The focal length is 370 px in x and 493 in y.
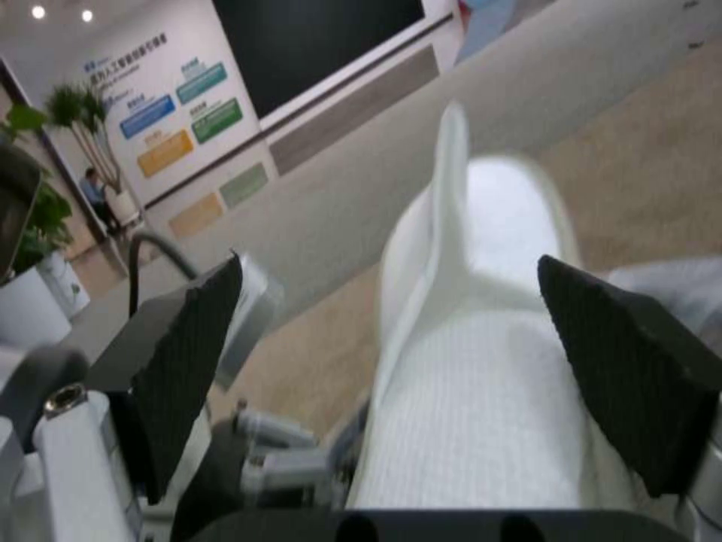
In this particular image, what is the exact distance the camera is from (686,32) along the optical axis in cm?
138.8

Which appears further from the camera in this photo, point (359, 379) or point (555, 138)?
point (555, 138)

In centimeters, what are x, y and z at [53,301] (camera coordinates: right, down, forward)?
(-196.4, 15.4, 231.8)

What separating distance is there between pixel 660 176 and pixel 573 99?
0.693 m

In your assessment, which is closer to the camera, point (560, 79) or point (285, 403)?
point (285, 403)

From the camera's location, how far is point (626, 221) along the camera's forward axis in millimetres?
784

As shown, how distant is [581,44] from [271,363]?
2041 mm

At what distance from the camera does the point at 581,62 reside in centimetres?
171.4

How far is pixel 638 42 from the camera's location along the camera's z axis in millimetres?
1562

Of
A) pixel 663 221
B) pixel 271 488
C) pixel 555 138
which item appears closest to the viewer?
pixel 271 488

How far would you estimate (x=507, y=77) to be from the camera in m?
2.118

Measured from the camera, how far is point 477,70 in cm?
263.7

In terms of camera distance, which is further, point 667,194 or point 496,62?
point 496,62

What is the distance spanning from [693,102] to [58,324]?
3.205 meters

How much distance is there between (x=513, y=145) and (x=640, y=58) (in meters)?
0.587

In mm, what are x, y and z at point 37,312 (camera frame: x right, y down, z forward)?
(-1972, 198, 2209)

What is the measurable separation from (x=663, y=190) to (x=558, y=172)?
297mm

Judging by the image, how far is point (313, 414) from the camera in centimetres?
79.9

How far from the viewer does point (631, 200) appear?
2.715ft

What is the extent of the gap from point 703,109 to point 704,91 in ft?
0.358

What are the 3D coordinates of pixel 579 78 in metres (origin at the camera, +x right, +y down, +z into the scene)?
(0.946, -0.619, 1.562)

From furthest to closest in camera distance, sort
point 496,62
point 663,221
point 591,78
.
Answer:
point 496,62 → point 591,78 → point 663,221

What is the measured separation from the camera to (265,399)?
0.908 meters
